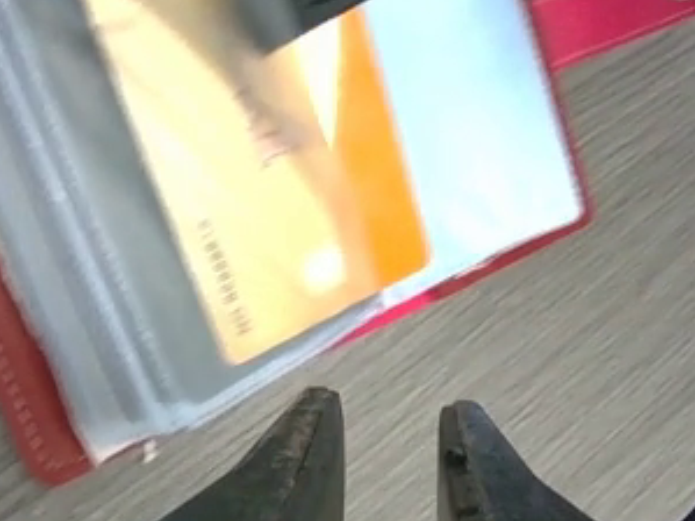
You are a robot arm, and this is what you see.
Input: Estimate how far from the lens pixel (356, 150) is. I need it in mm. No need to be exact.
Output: 218 mm.
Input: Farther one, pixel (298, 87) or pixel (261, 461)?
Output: Pixel (298, 87).
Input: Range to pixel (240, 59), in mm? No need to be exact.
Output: 200 mm.
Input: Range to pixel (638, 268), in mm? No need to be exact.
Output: 289 mm.
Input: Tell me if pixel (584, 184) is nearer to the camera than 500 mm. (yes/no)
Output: Yes.
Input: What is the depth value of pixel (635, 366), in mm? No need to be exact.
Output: 288 mm.
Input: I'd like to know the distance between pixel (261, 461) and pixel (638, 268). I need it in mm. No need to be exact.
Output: 200 mm.
